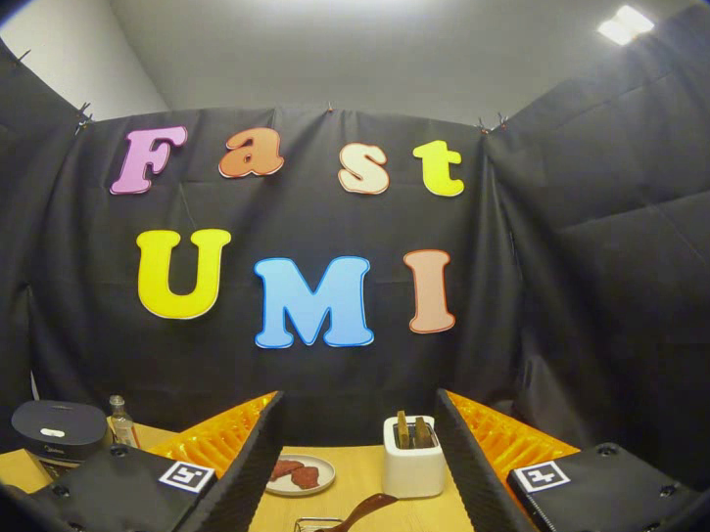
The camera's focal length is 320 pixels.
Tell me which of the point at <143, 317> and the point at <301, 90> sits nearer to the lens.
The point at <143, 317> is the nearer one.
Find a plate and give the pixel.
<292, 490>
